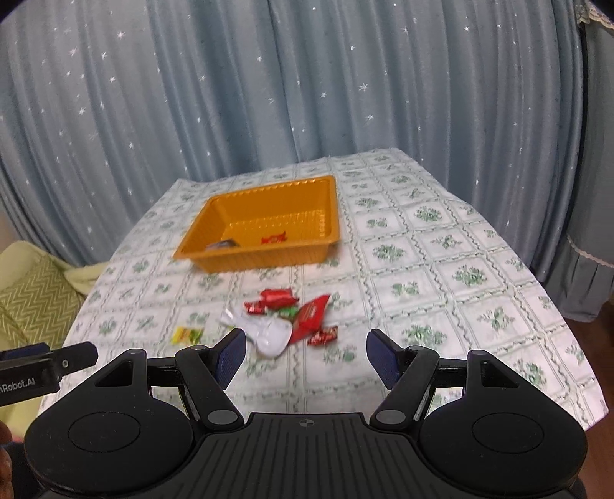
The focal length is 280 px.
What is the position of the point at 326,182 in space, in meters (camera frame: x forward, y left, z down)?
(0.541, -0.038, -0.161)

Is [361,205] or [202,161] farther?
[202,161]

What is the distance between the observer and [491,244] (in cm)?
40.4

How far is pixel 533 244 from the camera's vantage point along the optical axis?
1.10 metres

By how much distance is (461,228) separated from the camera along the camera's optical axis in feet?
1.49

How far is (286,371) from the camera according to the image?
1.024ft

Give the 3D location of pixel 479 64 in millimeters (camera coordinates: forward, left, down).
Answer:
(640, -567, -661)

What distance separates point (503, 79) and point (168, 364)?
1246mm

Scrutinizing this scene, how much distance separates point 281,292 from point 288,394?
0.441ft

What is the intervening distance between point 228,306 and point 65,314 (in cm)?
100.2

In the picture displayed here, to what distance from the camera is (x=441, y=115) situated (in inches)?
33.21

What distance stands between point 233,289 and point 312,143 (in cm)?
63.3

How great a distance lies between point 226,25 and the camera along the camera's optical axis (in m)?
0.63

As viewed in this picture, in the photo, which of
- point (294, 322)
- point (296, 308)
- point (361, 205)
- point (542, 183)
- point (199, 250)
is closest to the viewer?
point (294, 322)

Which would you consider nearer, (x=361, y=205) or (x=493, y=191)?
(x=361, y=205)

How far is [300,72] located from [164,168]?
57.2 centimetres

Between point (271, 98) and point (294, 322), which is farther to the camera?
point (271, 98)

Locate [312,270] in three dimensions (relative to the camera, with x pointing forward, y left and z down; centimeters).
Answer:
(44.6, -1.0, 0.8)

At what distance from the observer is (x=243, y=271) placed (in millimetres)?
476

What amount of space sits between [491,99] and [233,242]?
3.340 ft

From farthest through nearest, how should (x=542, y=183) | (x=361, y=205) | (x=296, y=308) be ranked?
(x=542, y=183) > (x=361, y=205) > (x=296, y=308)

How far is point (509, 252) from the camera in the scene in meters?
0.38

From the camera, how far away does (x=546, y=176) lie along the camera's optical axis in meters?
0.89
